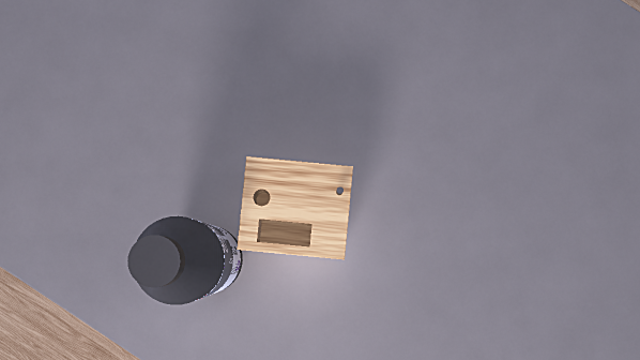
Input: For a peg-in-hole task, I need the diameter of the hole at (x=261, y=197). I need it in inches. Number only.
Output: 0.5
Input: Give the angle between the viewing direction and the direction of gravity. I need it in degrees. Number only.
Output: 8
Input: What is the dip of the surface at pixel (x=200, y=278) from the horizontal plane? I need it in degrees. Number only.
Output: 64
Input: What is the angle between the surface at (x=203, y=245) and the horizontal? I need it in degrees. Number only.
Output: 64
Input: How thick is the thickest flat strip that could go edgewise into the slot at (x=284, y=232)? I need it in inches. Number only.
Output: 0.7
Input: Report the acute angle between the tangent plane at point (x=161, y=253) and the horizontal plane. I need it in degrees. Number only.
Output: 0
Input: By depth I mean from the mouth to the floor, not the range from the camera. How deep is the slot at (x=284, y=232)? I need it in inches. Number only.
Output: 1.0
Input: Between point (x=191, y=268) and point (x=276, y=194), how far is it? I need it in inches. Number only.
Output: 4.0
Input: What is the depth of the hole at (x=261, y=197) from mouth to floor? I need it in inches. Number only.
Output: 0.9
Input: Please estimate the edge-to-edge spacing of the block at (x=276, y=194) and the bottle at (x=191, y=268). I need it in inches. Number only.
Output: 0.2
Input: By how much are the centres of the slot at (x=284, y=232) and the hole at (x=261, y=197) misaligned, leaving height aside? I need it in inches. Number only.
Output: 1.2
